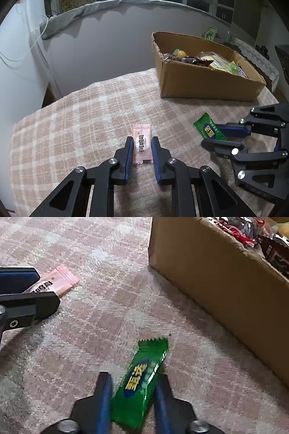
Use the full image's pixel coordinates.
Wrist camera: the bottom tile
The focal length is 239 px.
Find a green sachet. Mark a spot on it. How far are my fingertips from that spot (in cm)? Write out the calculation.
Where the fingertips would meet: at (131, 386), depth ≈ 12.9 cm
Green sachet: at (139, 385), depth ≈ 11.0 cm
Forward = object depth - fingertip depth = 11.0 - 12.9 = -1.9 cm
Right of the fingertips ≈ 0.4 cm
Down from the fingertips ≈ -0.6 cm
Straight-line distance = sqrt(forward^2 + right^2 + down^2) = sqrt((-1.9)^2 + 0.4^2 + (-0.6)^2) = 2.0 cm
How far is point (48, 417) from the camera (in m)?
0.12
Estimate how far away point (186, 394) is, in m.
0.12
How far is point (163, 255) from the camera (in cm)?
14.8
